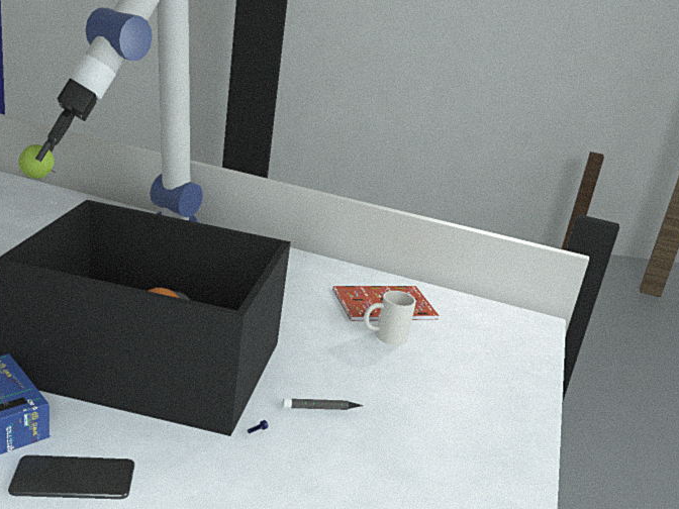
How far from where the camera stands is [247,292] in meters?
1.405

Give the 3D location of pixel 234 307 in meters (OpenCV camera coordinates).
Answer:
(-0.200, 0.102, 1.423)

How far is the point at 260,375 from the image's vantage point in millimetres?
1331

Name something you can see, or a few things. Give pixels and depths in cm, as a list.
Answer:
- book (372,294): 168.5 cm
- marker (319,404): 127.1 cm
- phone (72,477): 103.8 cm

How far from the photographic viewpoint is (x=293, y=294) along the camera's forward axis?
5.414 ft

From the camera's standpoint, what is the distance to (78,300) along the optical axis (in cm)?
113.1

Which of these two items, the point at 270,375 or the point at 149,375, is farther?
the point at 270,375

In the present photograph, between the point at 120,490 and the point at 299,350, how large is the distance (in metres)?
0.491

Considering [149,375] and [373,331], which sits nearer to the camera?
[149,375]

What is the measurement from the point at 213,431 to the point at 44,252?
422 mm

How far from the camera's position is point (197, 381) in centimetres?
115.0

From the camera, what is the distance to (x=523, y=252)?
5.637 feet

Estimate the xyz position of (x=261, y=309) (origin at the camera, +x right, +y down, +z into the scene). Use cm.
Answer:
(-12.8, 9.0, 121.4)

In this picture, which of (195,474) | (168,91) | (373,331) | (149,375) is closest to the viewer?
(195,474)

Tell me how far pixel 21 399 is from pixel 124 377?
0.154m

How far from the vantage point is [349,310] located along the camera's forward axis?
1.599 meters

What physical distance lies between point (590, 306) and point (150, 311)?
1763 mm

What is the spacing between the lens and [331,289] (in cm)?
170.0
